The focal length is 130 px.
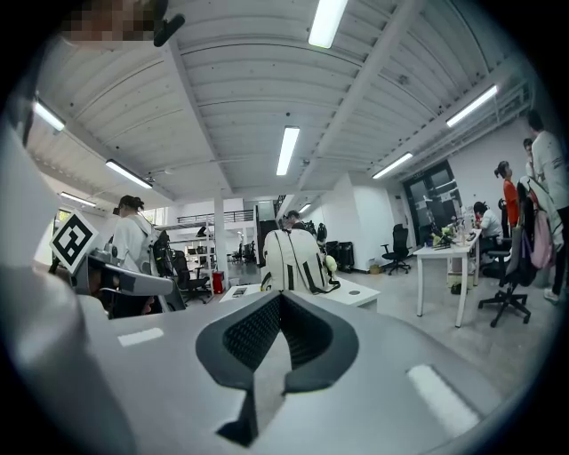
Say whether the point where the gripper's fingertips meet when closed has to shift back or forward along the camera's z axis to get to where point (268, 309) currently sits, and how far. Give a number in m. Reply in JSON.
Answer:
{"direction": "back", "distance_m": 0.023}

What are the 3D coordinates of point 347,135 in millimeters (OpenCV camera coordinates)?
(1216, -1727, 2126)

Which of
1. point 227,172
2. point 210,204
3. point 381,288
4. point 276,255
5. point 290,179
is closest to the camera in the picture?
point 276,255

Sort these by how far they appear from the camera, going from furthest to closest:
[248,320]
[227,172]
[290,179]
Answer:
[290,179] > [227,172] > [248,320]

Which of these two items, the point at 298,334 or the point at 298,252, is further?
the point at 298,252

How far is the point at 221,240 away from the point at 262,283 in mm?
3312

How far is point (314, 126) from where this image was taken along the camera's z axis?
189.8 cm

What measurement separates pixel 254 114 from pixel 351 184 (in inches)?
117.40

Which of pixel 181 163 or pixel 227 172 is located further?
pixel 227 172

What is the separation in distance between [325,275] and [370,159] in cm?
361.7

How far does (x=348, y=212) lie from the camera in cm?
358.7

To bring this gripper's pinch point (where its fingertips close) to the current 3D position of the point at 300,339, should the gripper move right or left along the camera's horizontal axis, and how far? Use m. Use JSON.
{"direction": "right", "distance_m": 0.019}

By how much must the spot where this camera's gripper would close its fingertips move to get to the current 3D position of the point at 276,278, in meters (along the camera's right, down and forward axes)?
(-0.027, 0.218, 0.547)

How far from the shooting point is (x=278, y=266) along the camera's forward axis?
2.211ft

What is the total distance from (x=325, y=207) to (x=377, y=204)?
1748mm

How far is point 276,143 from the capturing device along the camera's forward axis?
223.9 centimetres

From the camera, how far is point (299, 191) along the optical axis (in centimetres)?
406.4

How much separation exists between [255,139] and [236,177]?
4.483ft

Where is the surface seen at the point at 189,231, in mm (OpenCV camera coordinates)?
(-2951, 184, 3701)

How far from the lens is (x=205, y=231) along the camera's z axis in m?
3.17

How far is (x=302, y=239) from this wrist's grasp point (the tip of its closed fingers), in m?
0.69

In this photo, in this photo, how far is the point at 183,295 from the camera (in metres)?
2.33

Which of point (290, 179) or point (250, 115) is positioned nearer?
point (250, 115)

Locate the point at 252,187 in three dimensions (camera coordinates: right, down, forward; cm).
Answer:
(-90.7, -111.9, 381.8)

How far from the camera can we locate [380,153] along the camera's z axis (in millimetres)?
2638

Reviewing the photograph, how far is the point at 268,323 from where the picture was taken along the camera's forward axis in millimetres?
82

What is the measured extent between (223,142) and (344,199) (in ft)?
11.12
